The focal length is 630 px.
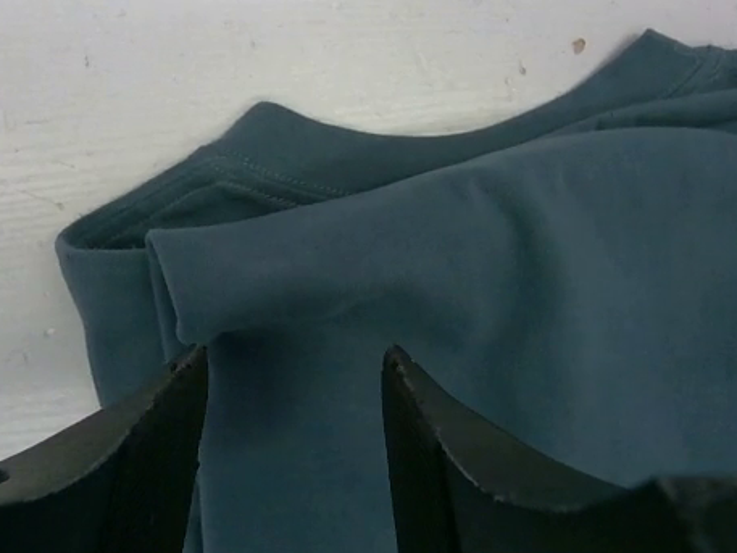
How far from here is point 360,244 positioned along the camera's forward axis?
18.2 centimetres

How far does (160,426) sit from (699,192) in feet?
0.624

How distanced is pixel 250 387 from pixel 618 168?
0.134 metres

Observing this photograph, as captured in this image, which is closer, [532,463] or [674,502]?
[674,502]

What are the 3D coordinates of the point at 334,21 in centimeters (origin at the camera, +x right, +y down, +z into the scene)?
(-1.2, -8.7, 21.6)

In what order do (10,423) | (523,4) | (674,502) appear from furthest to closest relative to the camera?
(523,4)
(10,423)
(674,502)

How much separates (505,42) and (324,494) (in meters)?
0.168

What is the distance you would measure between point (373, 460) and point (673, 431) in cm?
10.6

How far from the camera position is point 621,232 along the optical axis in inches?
8.15

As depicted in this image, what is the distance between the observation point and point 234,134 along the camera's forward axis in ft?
0.677

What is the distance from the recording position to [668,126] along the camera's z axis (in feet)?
0.776

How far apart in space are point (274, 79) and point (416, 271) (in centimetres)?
8.4

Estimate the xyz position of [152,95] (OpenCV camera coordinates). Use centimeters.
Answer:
(-7.2, -6.0, 20.3)

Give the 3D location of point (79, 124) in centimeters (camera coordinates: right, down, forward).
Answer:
(-9.4, -5.0, 19.9)

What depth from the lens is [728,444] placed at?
23.1 centimetres

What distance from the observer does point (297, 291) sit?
0.579 ft

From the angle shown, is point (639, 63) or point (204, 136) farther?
point (639, 63)

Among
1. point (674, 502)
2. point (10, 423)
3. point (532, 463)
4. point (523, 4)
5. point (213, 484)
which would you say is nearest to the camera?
point (674, 502)

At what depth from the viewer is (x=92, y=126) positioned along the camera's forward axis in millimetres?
200

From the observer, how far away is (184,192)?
20.3cm

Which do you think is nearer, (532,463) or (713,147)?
(532,463)

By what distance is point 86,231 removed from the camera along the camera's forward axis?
199 millimetres

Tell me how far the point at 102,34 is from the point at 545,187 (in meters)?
0.149
